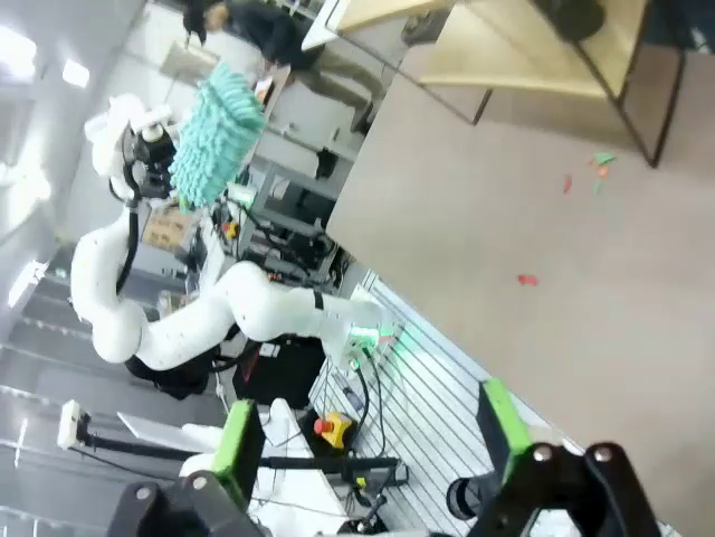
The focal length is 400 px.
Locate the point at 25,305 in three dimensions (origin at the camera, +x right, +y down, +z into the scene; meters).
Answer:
(-3.304, 0.294, 3.013)

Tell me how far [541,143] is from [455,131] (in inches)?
9.04

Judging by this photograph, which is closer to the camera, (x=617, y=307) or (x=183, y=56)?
(x=617, y=307)

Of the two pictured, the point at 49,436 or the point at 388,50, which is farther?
the point at 49,436

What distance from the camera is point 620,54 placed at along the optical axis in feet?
1.112

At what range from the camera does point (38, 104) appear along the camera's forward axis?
7.874ft

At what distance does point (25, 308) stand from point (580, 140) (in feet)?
14.476

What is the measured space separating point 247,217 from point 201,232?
0.836 meters

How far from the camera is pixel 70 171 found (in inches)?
171.67

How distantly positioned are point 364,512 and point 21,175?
151.67 inches

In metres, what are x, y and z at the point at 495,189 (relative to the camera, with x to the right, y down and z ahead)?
(0.244, -0.154, 0.676)

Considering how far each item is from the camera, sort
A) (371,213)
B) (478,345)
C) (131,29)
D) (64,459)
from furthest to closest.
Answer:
(131,29), (64,459), (371,213), (478,345)

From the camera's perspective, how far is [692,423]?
0.328 m

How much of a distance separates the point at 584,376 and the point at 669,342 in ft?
0.416

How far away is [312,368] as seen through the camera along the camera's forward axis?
2.333 meters

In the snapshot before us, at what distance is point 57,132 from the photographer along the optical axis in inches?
126.28

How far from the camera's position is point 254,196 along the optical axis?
7.246ft

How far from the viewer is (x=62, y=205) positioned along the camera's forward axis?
458.4 cm

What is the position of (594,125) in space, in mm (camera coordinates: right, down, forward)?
(371, -235, 525)

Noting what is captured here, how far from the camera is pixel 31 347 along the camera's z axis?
274.7cm

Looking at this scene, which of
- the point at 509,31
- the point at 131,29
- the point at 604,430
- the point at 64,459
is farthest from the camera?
the point at 131,29

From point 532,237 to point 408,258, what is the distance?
291 millimetres

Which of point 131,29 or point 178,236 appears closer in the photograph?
point 178,236
